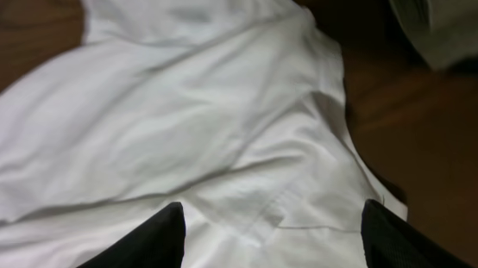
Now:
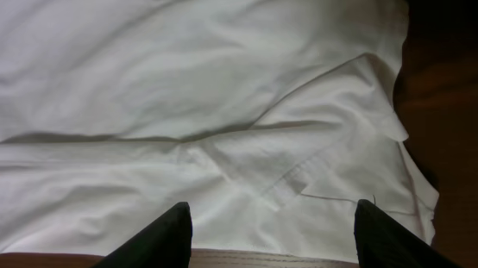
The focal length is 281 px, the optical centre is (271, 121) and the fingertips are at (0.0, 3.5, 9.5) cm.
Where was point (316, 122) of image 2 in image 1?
[281, 158]
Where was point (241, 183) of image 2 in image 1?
[223, 226]
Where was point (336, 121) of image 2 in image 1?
[299, 154]
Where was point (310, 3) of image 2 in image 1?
[258, 59]
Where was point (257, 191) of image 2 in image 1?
[237, 230]
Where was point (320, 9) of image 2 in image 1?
[267, 61]
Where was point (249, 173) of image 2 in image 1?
[229, 215]
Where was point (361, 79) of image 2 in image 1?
[307, 115]
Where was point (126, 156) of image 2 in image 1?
[122, 216]
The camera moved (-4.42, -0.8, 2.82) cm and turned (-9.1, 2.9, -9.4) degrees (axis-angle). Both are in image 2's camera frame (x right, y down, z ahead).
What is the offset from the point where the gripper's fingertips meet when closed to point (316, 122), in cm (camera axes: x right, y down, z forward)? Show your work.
Same point in image 1: (281, 158)
Lens distortion: small
With the camera's turn undone = (281, 158) rotated by (9.1, -2.9, 9.4) degrees = (264, 113)
Shift in x = 264 - 316 = -52 px
Pixels from centre = 264 - 271 = -7 px
Depth = (focal length · move right - pixels from centre · move ahead) / shift = (281 · (-4.42) - (-7) · 2.82) / (-52) = (-1242.02 - (-19.74)) / (-52) = -1222.28 / (-52) = 23.5 cm
Right of the camera = (x - centre x) · depth / focal length = (316 - 271) · 23.5 / 281 = 3.8 cm
Down from the camera = (y - centre y) · depth / focal length = (122 - 121) · 23.5 / 281 = 0.1 cm
From the fingertips = (right, down, depth) - fingertips = (3.8, 0.1, 23.5) - (0.0, 3.5, 9.5) = (3.8, -3.4, 14.0) cm
Between the fingers? no
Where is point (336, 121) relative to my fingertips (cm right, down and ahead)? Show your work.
Same point in image 1: (299, 154)
Lens distortion: small
With the camera's turn undone = (299, 154) rotated by (9.1, -2.9, 9.4) degrees = (283, 112)
Shift in x = 283 - 336 = -53 px
Pixels from centre = 283 - 271 = 12 px
Depth = (focal length · move right - pixels from centre · move ahead) / shift = (281 · (-4.42) - 12 · 2.82) / (-53) = (-1242.02 - 33.84) / (-53) = -1275.86 / (-53) = 24.1 cm
Right of the camera = (x - centre x) · depth / focal length = (336 - 271) · 24.1 / 281 = 5.6 cm
Down from the camera = (y - centre y) · depth / focal length = (121 - 121) · 24.1 / 281 = 0.0 cm
From the fingertips = (right, down, depth) - fingertips = (5.6, 0.0, 24.1) - (0.0, 3.5, 9.5) = (5.6, -3.5, 14.6) cm
Between the fingers? no
